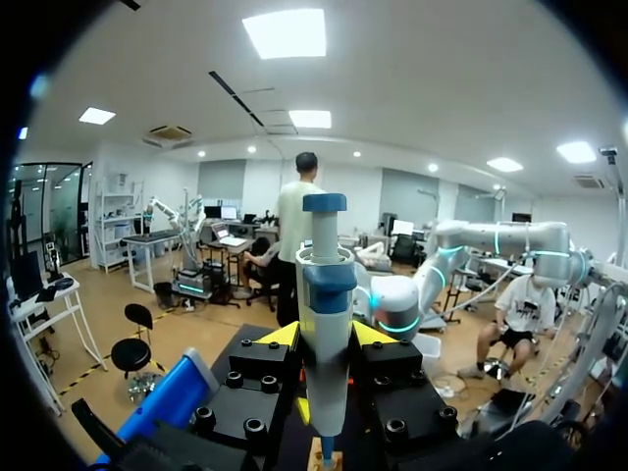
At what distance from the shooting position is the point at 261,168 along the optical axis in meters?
5.101

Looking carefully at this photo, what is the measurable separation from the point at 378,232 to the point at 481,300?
3108 mm

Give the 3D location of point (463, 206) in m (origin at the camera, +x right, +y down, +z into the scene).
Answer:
(4.113, -1.135, 5.058)

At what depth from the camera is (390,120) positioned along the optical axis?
98.08 inches

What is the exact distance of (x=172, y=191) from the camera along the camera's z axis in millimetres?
4334

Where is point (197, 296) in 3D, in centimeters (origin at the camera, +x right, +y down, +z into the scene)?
(-156.9, 64.5, 220.4)

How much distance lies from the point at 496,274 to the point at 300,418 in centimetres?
443.3

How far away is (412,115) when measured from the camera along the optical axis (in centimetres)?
217.9

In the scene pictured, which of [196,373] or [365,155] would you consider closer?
[196,373]

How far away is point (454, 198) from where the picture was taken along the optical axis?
5.106 metres

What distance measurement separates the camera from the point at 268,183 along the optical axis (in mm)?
5168

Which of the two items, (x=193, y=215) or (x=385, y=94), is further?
(x=193, y=215)

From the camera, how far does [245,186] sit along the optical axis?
5186mm

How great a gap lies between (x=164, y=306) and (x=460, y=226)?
9.307ft

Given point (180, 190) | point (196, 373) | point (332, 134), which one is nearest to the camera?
point (196, 373)

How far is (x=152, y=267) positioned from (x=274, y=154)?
12.272ft

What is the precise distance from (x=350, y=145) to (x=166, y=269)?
424.7 centimetres

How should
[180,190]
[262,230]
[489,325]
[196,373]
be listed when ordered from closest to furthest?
1. [196,373]
2. [489,325]
3. [262,230]
4. [180,190]

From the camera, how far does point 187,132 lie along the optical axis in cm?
285.2

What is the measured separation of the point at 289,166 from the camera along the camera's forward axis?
5056mm

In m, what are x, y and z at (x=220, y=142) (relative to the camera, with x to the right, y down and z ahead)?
(-2.059, -2.043, 3.424)

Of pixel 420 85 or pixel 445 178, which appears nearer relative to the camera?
pixel 420 85

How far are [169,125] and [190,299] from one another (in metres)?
2.851
